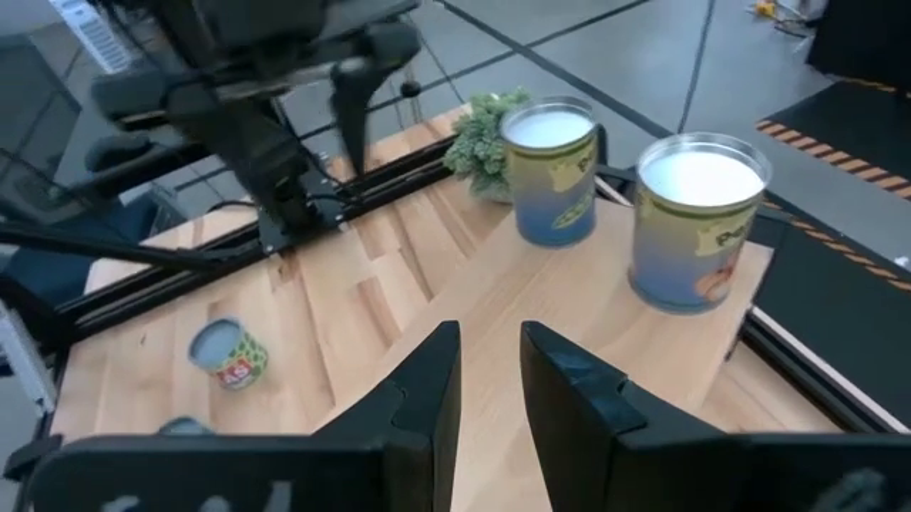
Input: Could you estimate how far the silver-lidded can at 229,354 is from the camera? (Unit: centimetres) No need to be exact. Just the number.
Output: 50
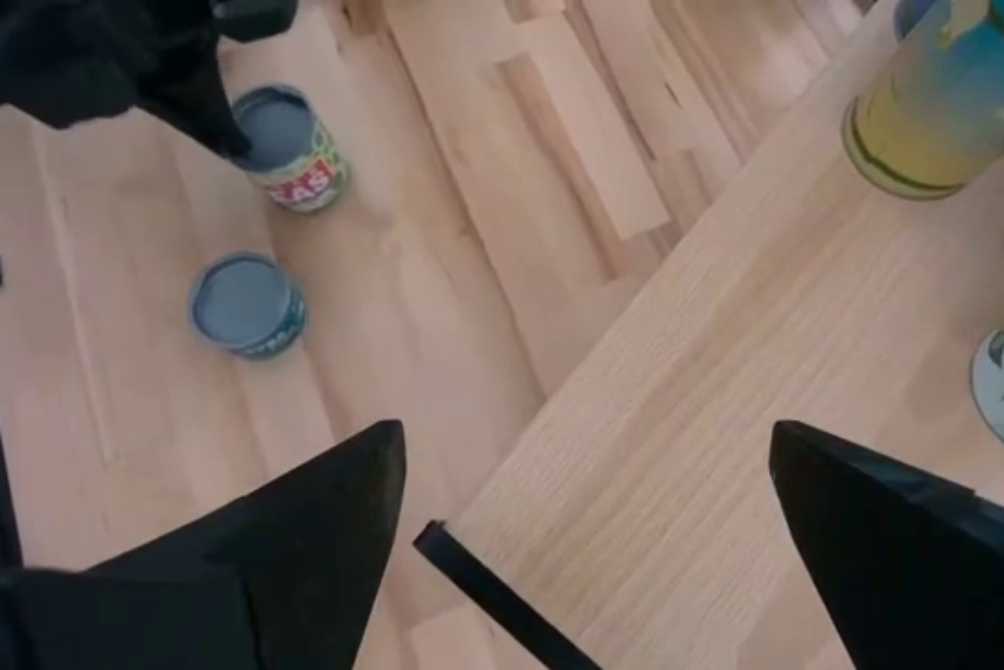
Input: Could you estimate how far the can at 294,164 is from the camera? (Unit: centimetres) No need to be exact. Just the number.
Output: 38
